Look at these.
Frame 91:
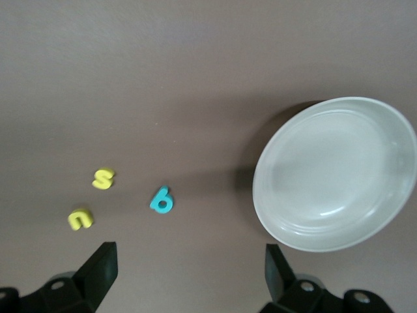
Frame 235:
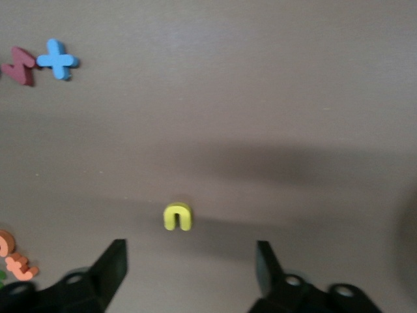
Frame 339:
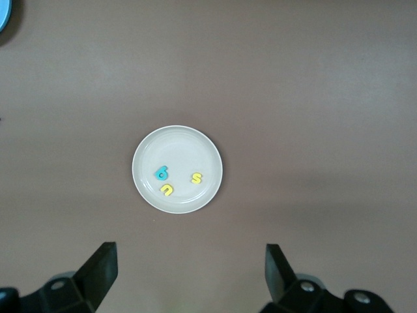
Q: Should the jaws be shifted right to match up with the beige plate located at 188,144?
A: no
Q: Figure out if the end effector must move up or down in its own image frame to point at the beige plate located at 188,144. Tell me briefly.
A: In the picture, up.
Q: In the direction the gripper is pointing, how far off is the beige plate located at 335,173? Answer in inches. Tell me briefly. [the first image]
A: Roughly 5.9 in ahead of the tips.
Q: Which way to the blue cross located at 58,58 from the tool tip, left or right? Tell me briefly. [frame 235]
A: It's left for the blue cross located at 58,58.
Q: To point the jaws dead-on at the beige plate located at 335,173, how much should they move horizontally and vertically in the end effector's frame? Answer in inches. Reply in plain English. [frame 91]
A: 6.6 in to the right and 0.9 in up in the gripper's own frame.
